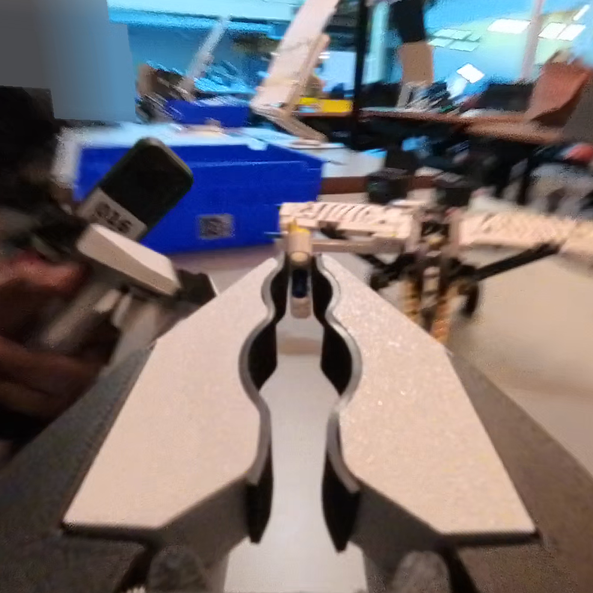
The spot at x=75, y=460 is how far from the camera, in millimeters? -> Around 73 millimeters.
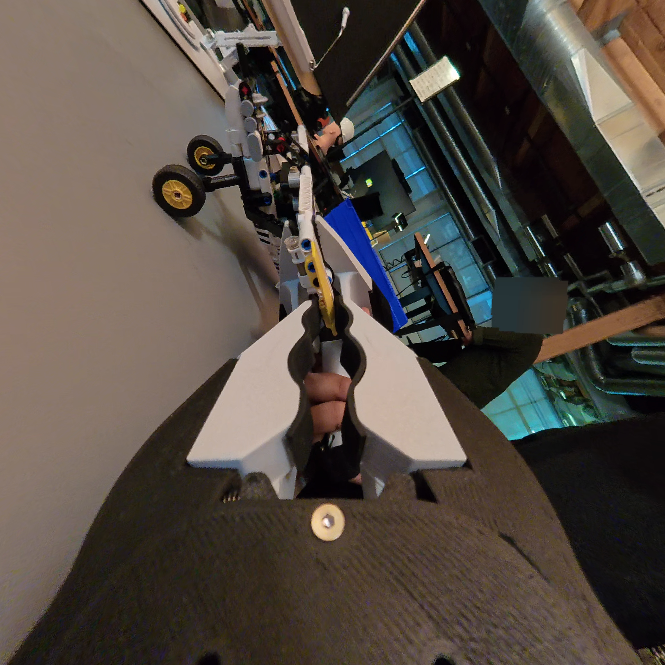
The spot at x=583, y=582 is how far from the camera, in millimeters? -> Around 47 millimeters.
